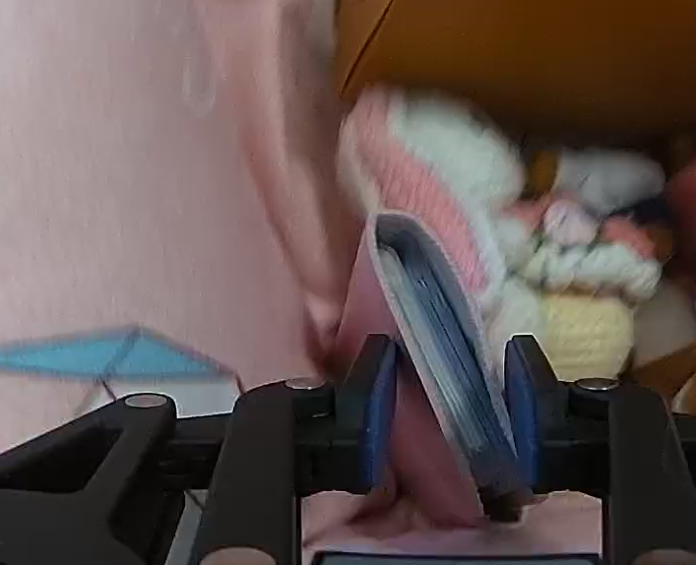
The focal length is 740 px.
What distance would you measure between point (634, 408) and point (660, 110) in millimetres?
177

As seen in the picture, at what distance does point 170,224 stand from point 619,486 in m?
0.122

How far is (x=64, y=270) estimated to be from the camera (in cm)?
14.5

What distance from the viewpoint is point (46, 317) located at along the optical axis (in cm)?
14.1

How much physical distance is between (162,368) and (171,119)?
0.202ft

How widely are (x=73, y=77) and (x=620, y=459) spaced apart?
0.136 m

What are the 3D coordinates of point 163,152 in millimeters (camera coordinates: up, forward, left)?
(30, 171, 45)

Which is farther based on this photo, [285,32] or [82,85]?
[285,32]

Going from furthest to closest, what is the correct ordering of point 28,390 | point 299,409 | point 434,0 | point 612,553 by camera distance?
point 434,0 > point 28,390 > point 299,409 > point 612,553

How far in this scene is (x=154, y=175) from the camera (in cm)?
16.8

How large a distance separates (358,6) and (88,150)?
0.104m

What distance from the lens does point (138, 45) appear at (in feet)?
0.555

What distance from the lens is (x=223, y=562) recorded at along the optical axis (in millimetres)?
67

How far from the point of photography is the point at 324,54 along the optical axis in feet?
0.812

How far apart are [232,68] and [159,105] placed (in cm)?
6.8

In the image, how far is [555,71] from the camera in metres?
0.213

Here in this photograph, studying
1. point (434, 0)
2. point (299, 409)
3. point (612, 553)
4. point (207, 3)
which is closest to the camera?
point (612, 553)

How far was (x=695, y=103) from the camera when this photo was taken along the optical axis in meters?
0.231

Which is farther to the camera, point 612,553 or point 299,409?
point 299,409

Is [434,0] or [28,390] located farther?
[434,0]

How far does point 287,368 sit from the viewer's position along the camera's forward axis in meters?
0.190

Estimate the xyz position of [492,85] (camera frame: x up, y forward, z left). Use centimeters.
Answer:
(6.2, 22.1, -4.5)

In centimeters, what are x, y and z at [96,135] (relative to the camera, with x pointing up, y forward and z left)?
(3.1, 15.6, 5.7)
